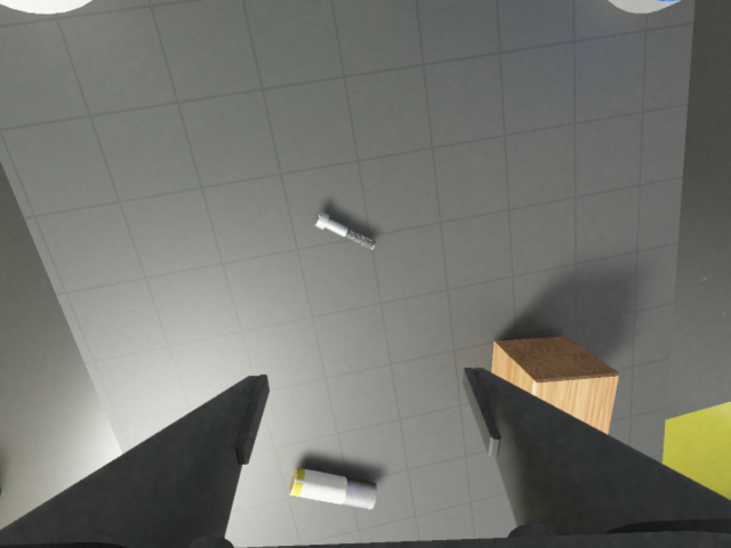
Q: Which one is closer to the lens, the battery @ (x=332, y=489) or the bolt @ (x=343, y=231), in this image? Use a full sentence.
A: Comparing how far the battery @ (x=332, y=489) and the bolt @ (x=343, y=231) are from the camera, the nearer is the bolt.
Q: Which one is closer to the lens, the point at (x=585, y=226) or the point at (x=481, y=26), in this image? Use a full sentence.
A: Comparing how far the point at (x=585, y=226) and the point at (x=481, y=26) are from the camera, the nearer is the point at (x=481, y=26).
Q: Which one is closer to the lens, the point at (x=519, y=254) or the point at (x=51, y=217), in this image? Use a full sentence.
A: Comparing how far the point at (x=519, y=254) and the point at (x=51, y=217) are from the camera, the nearer is the point at (x=51, y=217).
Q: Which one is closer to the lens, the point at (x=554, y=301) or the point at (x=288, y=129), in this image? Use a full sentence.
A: Comparing how far the point at (x=554, y=301) and the point at (x=288, y=129) are from the camera, the nearer is the point at (x=288, y=129).
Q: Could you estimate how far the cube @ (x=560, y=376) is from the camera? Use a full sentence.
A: In this image, the depth of the cube @ (x=560, y=376) is roughly 7.6 in.
